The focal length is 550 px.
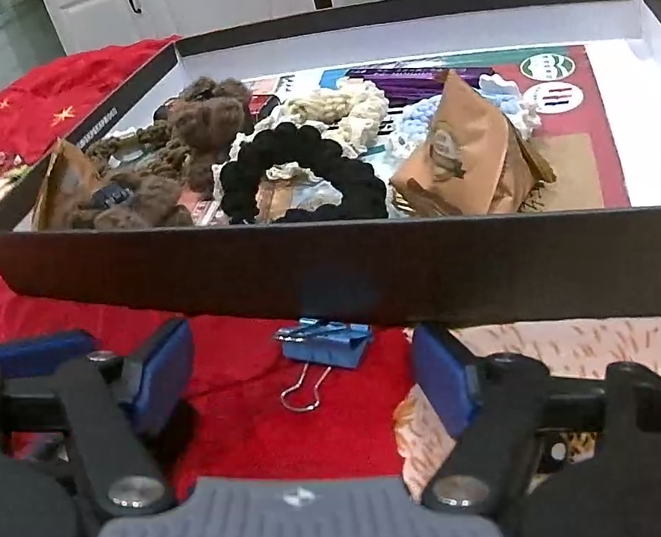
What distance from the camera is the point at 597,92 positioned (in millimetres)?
241

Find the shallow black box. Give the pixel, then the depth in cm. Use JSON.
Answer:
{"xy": [382, 268], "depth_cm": 16.5}

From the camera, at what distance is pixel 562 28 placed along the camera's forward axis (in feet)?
0.941

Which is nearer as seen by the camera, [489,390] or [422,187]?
[489,390]

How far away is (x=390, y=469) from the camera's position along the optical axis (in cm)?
14.5

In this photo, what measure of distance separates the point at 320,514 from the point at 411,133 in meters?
0.219

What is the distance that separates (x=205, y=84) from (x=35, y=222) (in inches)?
4.33

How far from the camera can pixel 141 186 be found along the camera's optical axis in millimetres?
221

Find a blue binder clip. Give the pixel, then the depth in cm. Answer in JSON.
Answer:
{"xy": [326, 346], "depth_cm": 17.7}

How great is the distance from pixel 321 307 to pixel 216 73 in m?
0.249

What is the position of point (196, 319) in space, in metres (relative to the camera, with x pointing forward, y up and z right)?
(0.208, -0.020, -0.050)

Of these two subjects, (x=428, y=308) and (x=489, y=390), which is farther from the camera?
(x=428, y=308)

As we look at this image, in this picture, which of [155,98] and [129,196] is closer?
[129,196]

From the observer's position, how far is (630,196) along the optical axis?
0.185m

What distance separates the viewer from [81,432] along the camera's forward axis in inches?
2.82

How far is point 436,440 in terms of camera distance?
14.7 cm

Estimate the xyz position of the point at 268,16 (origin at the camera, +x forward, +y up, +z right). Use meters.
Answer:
(1.736, 0.843, -0.205)

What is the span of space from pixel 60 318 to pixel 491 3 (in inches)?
11.49

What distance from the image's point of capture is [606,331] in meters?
0.153
